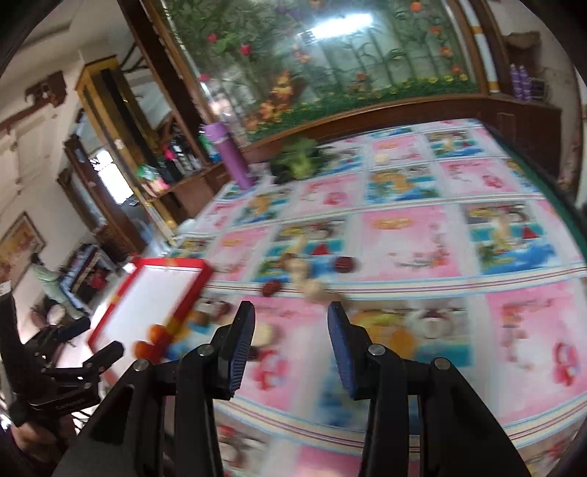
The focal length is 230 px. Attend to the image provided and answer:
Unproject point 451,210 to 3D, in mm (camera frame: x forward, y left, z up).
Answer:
(244, -215, 50)

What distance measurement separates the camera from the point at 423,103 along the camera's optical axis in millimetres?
887

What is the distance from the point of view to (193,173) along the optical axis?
162.2 centimetres

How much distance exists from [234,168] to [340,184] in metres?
0.336

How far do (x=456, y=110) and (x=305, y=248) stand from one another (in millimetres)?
1292

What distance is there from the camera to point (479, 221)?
209mm

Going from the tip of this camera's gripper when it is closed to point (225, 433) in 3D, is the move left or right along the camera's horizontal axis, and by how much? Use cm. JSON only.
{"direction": "left", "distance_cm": 6.1}

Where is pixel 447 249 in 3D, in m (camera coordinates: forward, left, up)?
(0.209, -0.174, -0.002)

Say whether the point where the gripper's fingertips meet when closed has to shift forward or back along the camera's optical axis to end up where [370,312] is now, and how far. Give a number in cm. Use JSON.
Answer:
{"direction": "forward", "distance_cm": 7.1}

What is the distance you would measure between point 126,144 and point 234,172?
1.884 m

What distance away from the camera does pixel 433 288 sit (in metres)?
0.186

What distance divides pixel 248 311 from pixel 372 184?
0.344 meters

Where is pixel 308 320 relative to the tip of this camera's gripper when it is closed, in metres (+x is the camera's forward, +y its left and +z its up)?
(0.094, -0.017, -0.038)

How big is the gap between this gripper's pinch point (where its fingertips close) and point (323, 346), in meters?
0.090

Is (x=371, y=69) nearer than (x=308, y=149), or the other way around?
(x=308, y=149)

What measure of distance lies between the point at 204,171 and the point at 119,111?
132.1 centimetres

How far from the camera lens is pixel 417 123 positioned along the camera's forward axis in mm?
981

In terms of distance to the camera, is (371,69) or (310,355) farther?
(371,69)

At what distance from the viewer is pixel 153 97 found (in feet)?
11.453

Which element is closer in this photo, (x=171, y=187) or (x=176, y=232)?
(x=171, y=187)

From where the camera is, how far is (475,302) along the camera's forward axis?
15.1cm

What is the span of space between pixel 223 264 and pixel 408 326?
0.998ft

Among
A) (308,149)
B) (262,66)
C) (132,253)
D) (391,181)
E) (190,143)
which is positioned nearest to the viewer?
(391,181)

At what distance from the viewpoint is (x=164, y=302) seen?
35.0cm

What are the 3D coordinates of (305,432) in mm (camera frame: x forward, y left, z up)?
(134, -12, -144)

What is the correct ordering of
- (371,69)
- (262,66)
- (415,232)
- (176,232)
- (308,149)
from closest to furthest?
1. (415,232)
2. (308,149)
3. (371,69)
4. (262,66)
5. (176,232)

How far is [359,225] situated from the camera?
0.998 ft
